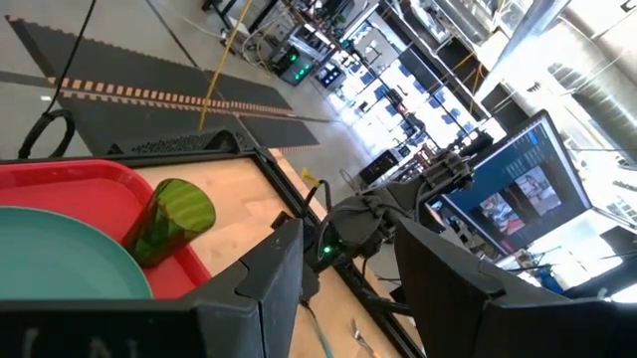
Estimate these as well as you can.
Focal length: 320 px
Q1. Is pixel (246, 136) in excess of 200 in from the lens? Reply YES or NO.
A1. NO

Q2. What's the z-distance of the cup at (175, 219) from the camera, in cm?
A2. Approximately 42 cm.

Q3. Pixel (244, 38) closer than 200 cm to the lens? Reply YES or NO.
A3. NO

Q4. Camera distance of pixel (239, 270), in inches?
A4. I'd say 3 in.

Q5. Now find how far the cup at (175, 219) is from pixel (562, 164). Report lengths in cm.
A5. Approximately 126 cm.

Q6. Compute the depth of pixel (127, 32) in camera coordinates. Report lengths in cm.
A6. About 229 cm.

